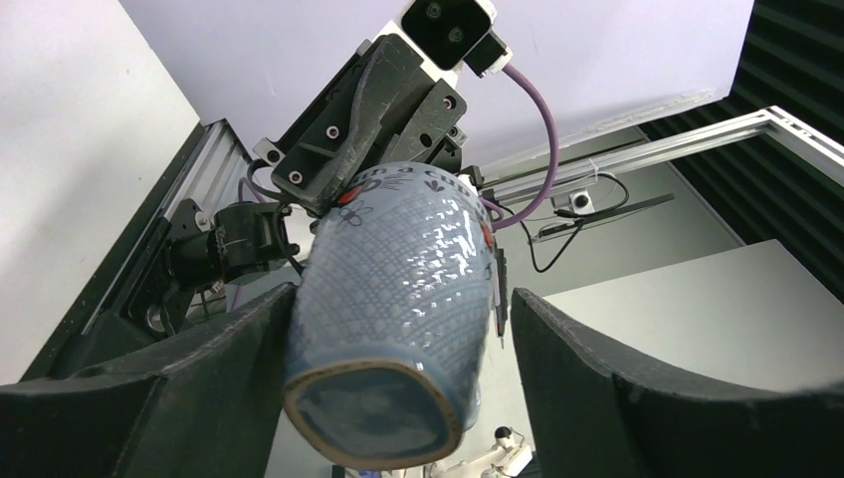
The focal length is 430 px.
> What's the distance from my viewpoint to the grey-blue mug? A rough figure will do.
About 11 cm.
